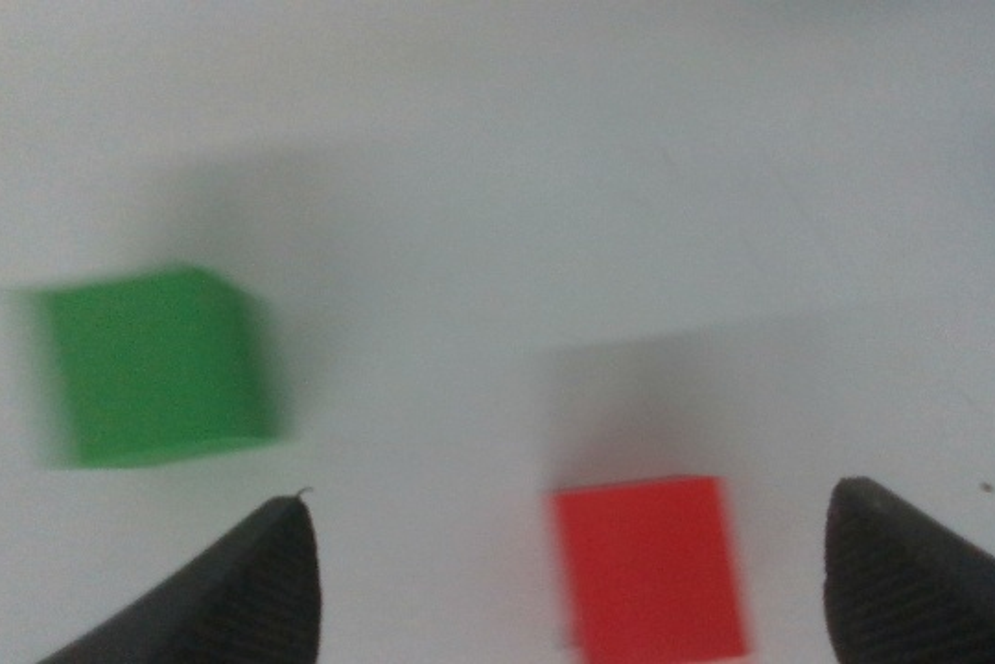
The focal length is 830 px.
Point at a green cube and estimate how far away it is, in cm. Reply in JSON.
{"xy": [146, 366], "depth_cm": 23.3}
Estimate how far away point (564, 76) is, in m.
0.306
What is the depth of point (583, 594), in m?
0.232
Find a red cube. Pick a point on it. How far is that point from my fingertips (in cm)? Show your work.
Where the fingertips would meet: pixel (576, 550), depth ≈ 11.9 cm
Red cube: pixel (651, 561), depth ≈ 23.3 cm
Forward = object depth − fingertip depth = 23.3 − 11.9 = 11.4 cm
Right of the fingertips ≈ 2.5 cm
Down from the fingertips ≈ 3.3 cm
Straight-line distance = √(forward² + right² + down²) = √(11.4² + 2.5² + 3.3²) = 12.1 cm
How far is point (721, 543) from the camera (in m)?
0.233
